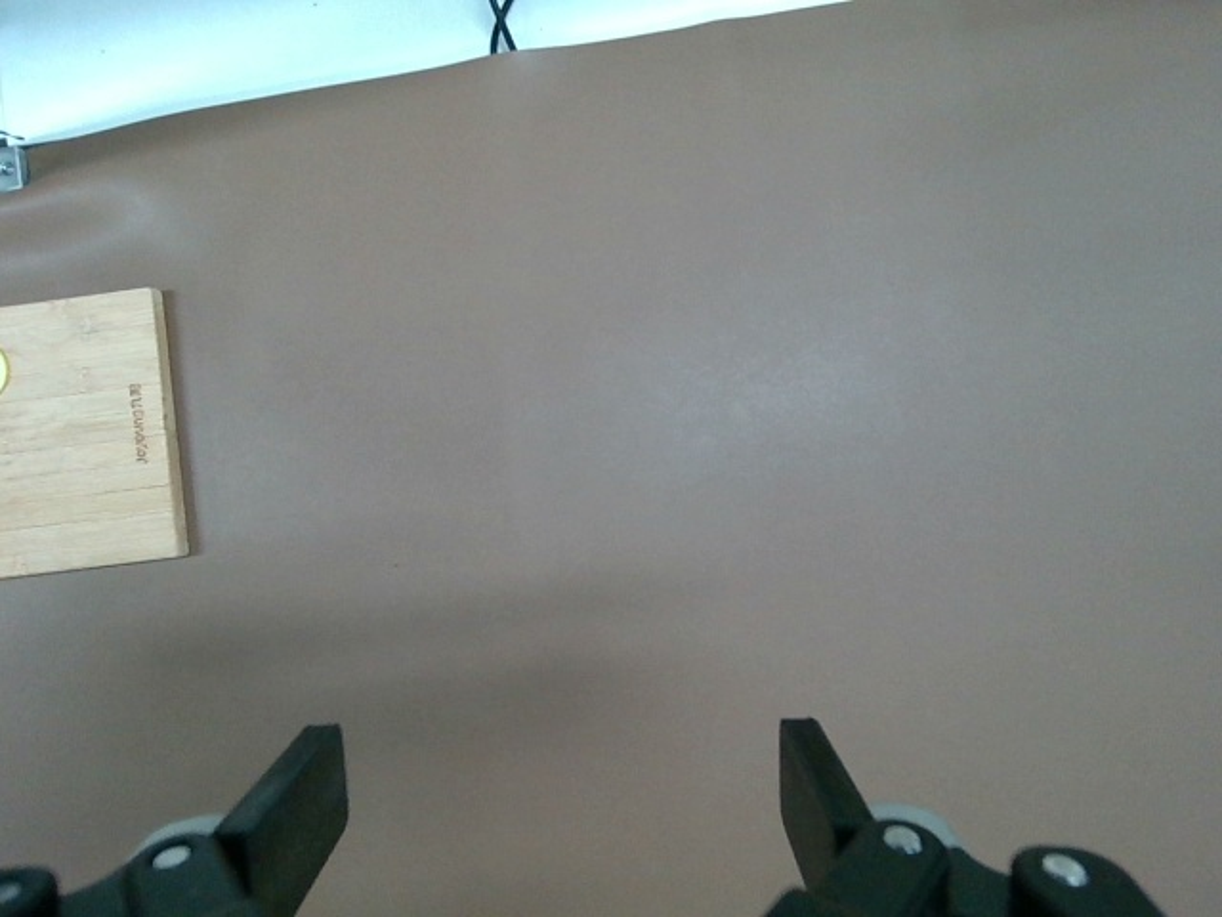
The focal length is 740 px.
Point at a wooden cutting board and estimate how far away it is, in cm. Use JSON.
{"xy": [90, 478], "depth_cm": 64.3}
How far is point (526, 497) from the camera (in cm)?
63.7
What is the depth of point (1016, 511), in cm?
61.1
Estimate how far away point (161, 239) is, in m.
0.663
